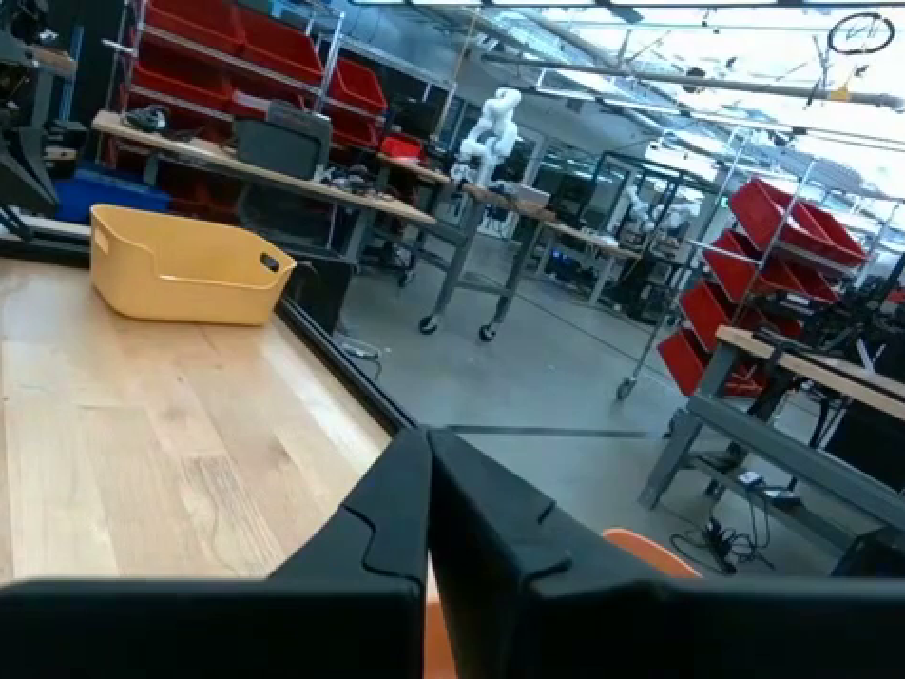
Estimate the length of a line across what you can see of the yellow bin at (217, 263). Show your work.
Actual size ≈ 19.7 cm
Edges: (91, 256), (283, 288)
Size in the image = √((283 - 91)² + (288 - 256)²) = 195 px
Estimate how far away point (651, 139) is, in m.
5.337
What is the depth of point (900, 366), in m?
2.605
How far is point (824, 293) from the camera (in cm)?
300.7
